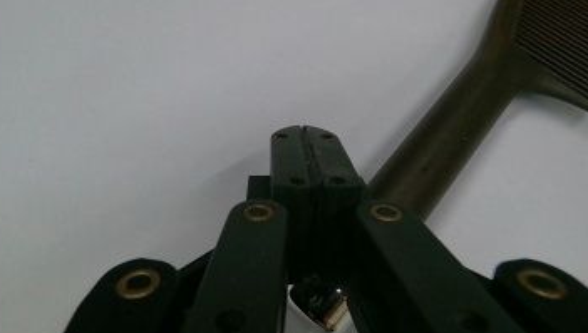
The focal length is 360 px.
**Question:** What's the camera depth reading for point (538, 51) in inches? Number only.
**Answer:** 5.1

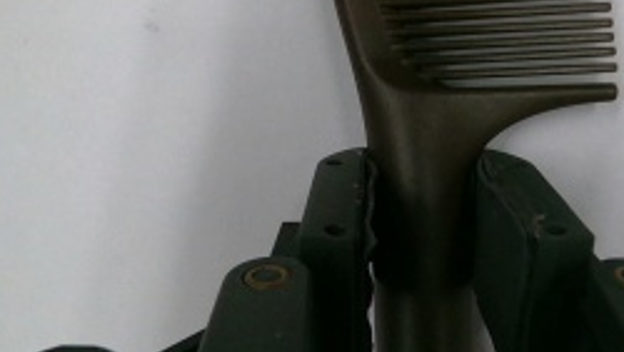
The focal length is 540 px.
**Question:** What's the camera depth reading for point (383, 258) in inches? Number only.
**Answer:** 3.8

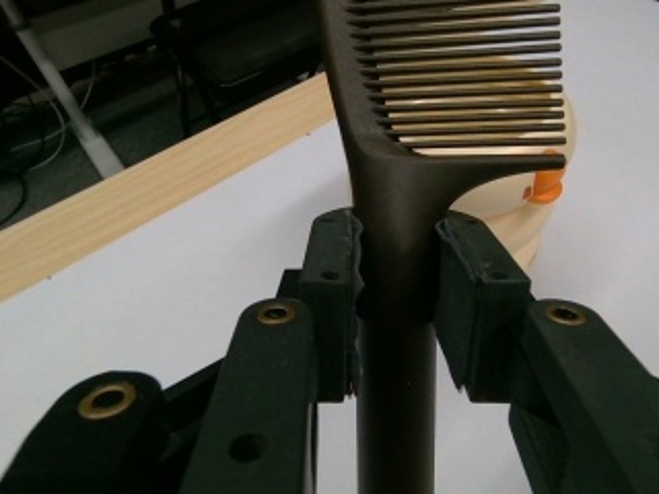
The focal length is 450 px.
**Question:** What's the camera depth reading for point (505, 126) in inches? Number only.
**Answer:** 3.9

